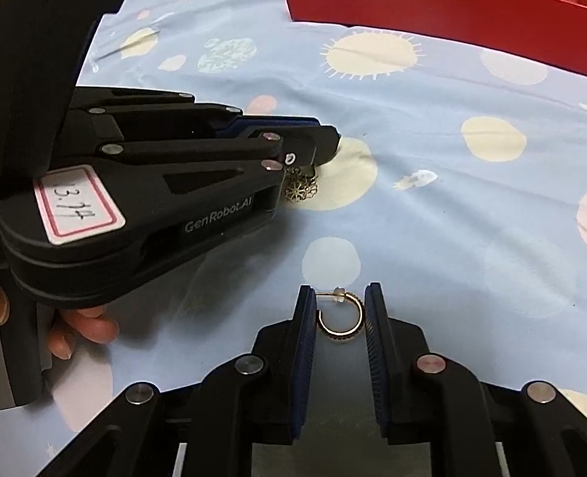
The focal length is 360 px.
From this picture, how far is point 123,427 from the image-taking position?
6.1 cm

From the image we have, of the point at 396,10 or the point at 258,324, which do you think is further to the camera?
the point at 396,10

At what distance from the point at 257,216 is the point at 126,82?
0.26 m

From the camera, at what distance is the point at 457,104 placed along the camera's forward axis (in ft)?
0.57

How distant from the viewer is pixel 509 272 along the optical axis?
0.13m

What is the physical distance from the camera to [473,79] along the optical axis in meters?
0.18

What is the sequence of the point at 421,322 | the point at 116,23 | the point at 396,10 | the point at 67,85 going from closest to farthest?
1. the point at 67,85
2. the point at 421,322
3. the point at 396,10
4. the point at 116,23

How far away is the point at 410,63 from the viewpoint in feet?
0.66

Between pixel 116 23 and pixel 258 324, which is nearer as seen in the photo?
pixel 258 324

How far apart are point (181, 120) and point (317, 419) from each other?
13.0 cm

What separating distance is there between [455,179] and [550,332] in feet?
0.27

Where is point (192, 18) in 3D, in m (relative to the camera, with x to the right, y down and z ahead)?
(-0.110, -0.219, 0.311)

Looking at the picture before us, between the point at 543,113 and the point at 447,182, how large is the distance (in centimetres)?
7.9

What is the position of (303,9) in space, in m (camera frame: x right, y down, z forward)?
(0.004, -0.177, 0.243)

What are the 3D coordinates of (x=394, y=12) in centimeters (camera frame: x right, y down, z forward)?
(6.7, -15.5, 20.8)

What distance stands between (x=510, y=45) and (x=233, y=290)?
0.22 meters

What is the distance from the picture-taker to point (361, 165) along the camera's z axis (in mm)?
171

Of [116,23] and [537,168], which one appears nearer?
[537,168]

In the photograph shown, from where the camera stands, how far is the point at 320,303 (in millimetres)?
143

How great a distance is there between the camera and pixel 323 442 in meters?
0.12

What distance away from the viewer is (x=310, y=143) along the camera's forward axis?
15.3 centimetres

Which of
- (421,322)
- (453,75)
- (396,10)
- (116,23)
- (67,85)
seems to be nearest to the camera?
(67,85)

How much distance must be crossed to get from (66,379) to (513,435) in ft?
0.64
